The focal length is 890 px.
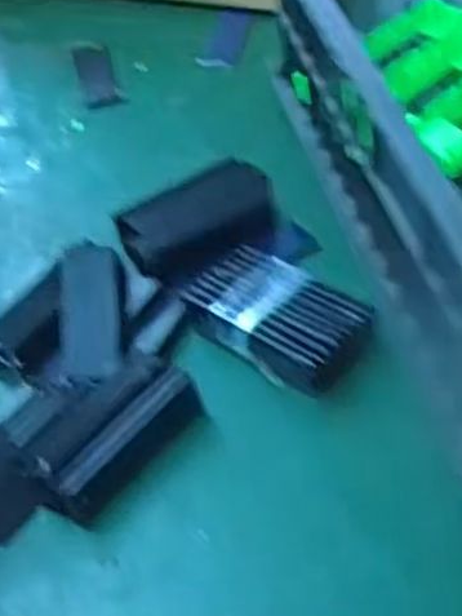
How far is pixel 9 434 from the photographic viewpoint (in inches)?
18.78

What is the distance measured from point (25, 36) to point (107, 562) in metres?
0.55

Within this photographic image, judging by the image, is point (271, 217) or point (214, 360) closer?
point (214, 360)

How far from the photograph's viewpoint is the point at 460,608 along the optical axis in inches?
15.41

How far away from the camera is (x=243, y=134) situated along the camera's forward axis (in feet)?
2.23

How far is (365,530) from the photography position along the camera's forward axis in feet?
1.43

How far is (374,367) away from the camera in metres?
0.51

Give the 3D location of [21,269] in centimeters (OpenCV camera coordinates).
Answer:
(-14.1, -2.5, 62.1)

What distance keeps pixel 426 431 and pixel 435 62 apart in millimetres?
338

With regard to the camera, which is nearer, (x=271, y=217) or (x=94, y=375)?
(x=94, y=375)

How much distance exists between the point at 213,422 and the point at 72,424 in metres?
0.08

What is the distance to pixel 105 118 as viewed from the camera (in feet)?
2.37

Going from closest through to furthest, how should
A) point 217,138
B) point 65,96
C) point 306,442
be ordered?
point 306,442, point 217,138, point 65,96

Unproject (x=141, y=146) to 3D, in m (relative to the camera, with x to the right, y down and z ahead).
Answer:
(-0.066, -0.120, 0.690)

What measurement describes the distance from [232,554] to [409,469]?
0.10 metres

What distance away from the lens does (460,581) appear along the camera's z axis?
40.0 centimetres

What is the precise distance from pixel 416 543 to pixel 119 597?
0.15 metres

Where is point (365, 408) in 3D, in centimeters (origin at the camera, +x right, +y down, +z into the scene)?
(7.5, 5.6, 48.9)

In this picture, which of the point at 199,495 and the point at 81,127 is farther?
the point at 81,127

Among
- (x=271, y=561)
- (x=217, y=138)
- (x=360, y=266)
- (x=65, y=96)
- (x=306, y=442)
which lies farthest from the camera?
(x=65, y=96)

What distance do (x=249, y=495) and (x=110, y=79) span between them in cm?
43.8

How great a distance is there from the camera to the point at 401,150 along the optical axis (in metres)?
0.44

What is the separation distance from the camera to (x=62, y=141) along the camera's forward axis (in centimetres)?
71.5
